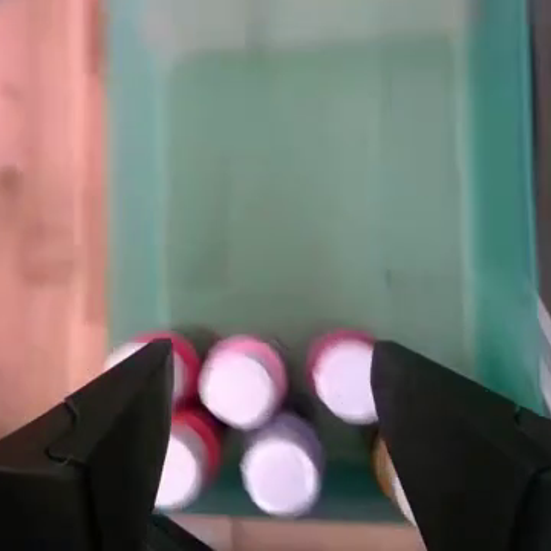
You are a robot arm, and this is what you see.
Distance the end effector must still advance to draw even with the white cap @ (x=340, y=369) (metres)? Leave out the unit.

0.066

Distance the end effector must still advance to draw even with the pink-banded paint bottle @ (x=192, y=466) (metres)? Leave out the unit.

0.054

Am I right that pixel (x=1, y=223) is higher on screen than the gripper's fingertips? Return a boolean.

True

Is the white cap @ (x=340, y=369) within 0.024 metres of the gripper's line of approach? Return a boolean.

False

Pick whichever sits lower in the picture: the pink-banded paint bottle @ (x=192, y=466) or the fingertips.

The pink-banded paint bottle @ (x=192, y=466)

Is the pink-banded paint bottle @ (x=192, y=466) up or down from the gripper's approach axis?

down

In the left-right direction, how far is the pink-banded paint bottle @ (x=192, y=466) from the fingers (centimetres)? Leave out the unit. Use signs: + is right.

-2.2

